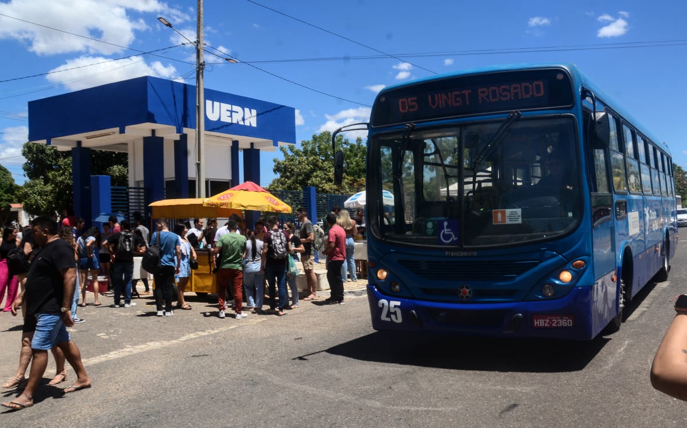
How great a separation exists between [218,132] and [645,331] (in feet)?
49.2

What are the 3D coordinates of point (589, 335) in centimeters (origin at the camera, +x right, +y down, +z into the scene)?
(243, 120, 613)

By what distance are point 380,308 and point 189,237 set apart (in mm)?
7743

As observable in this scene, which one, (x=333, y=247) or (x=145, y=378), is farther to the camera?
(x=333, y=247)

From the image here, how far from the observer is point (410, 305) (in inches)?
263

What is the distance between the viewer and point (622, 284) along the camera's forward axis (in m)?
8.20

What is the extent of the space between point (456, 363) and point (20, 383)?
4.49 meters

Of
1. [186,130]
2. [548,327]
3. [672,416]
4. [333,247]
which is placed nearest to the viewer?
[672,416]

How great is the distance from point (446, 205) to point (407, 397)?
2167mm

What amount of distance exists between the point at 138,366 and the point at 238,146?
1629 centimetres

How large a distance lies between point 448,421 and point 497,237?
7.30ft

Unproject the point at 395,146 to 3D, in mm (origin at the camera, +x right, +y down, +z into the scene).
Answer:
(599, -778, 7117)

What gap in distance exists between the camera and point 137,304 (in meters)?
12.6

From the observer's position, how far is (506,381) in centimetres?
589

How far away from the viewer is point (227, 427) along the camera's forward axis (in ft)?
15.8

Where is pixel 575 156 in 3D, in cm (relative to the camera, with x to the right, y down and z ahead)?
(236, -58, 630)

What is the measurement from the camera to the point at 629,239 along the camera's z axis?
836 centimetres

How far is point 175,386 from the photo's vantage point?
6.17 meters

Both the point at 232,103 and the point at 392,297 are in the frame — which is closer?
the point at 392,297

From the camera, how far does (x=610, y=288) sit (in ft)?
22.9

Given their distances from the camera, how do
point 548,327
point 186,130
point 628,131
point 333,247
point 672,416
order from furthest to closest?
1. point 186,130
2. point 333,247
3. point 628,131
4. point 548,327
5. point 672,416

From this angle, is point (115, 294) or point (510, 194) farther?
point (115, 294)

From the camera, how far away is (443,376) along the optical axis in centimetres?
616
